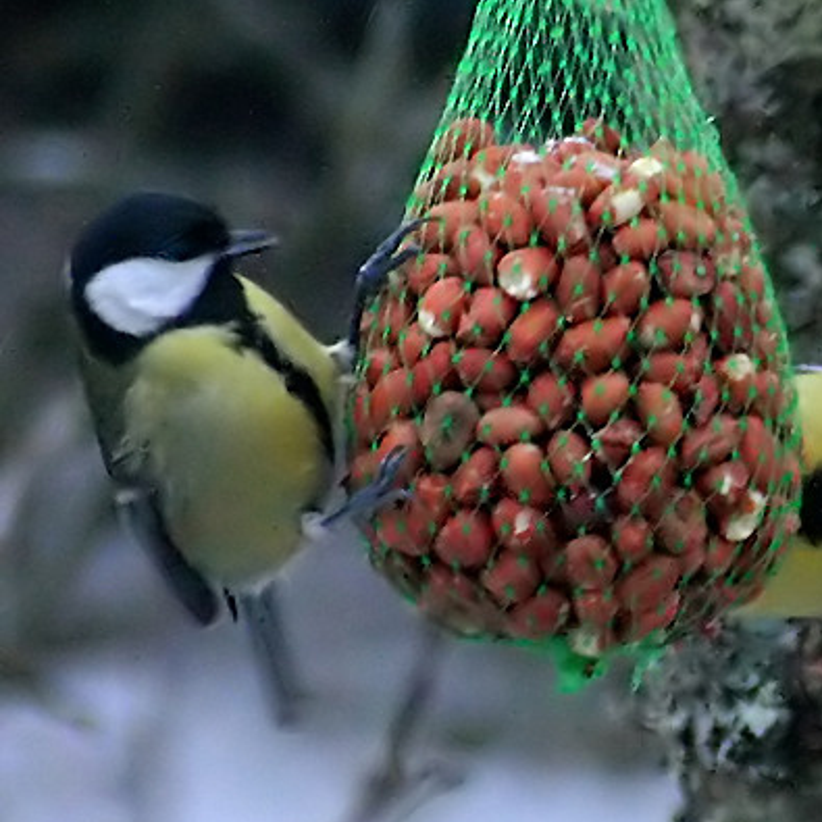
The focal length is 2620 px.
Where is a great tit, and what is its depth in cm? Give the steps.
Location: (213, 408)
Endpoints: (155, 192), (292, 712)
Span in pixels = √((292 − 155)² + (712 − 192)²) = 538 px
True span ≈ 13.1 cm
Depth = focal length × true span ÷ span in pixels = 2620 × 13.1 ÷ 538 = 63.8 cm
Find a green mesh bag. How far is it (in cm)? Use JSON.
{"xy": [577, 304], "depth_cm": 55.7}
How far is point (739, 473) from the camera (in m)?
0.562
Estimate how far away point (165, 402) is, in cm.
64.3
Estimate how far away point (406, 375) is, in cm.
56.4
